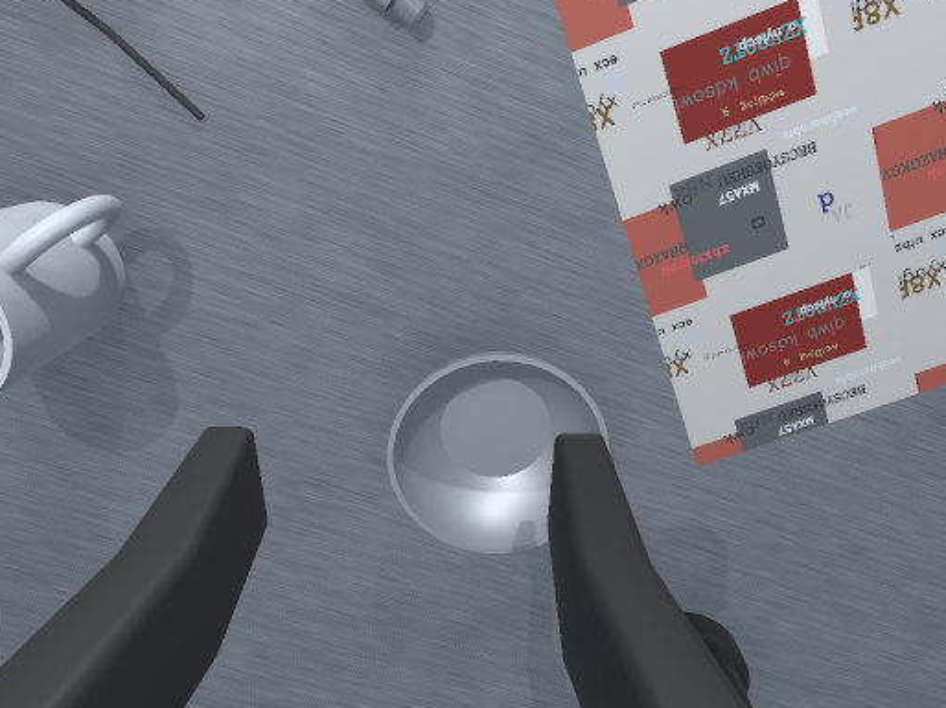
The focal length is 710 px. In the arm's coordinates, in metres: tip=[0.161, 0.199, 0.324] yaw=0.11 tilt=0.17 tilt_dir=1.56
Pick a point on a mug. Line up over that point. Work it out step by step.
Mug: pixel (26, 298)
Spot straight below the gripper: (445, 215)
Gap right in the image ≈ -0.165 m
Gap up in the image ≈ -0.023 m
Image right, in the arm's axes = (cos(yaw), sin(yaw)) = (cos(0.11), sin(0.11)) = (0.994, 0.110)
Image up, in the arm's axes = (-sin(yaw), cos(yaw)) = (-0.110, 0.994)
Move = gap right · image right + gap up · image up = -0.165 · (0.994, 0.110) + (-0.023) · (-0.110, 0.994) = (-0.161, -0.041) m
Goal = tip + move = (0.161, 0.199) + (-0.161, -0.041) = (0.000, 0.158) m
Length of the move = √((-0.161)² + (-0.041)²) = 0.166 m
Lined up already (within 0.02 m)? 0.166 ≥ 0.02, so no
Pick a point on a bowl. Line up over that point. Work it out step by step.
Bowl: pixel (486, 449)
Spot straight below the gripper: (445, 215)
Gap right in the image ≈ 0.024 m
Gap up in the image ≈ -0.128 m
Image right, in the arm's axes = (cos(yaw), sin(yaw)) = (cos(0.11), sin(0.11)) = (0.994, 0.110)
Image up, in the arm's axes = (-sin(yaw), cos(yaw)) = (-0.110, 0.994)
Move = gap right · image right + gap up · image up = 0.024 · (0.994, 0.110) + (-0.128) · (-0.110, 0.994) = (0.038, -0.125) m
Goal = tip + move = (0.161, 0.199) + (0.038, -0.125) = (0.199, 0.074) m
Length of the move = √(0.038² + (-0.125)²) = 0.131 m
Lined up already (within 0.02 m)? 0.131 ≥ 0.02, so no
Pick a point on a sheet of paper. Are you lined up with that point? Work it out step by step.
Sheet of paper: pixel (819, 151)
Spot straight below the gripper: (445, 215)
Gap right in the image ≈ 0.184 m
Gap up in the image ≈ 0.035 m
Image right, in the arm's axes = (cos(yaw), sin(yaw)) = (cos(0.11), sin(0.11)) = (0.994, 0.110)
Image up, in the arm's axes = (-sin(yaw), cos(yaw)) = (-0.110, 0.994)
Move = gap right · image right + gap up · image up = 0.184 · (0.994, 0.110) + 0.035 · (-0.110, 0.994) = (0.179, 0.055) m
Goal = tip + move = (0.161, 0.199) + (0.179, 0.055) = (0.340, 0.254) m
Length of the move = √(0.179² + 0.055²) = 0.187 m
Lined up (within 0.02 m)? 0.187 ≥ 0.02, so no
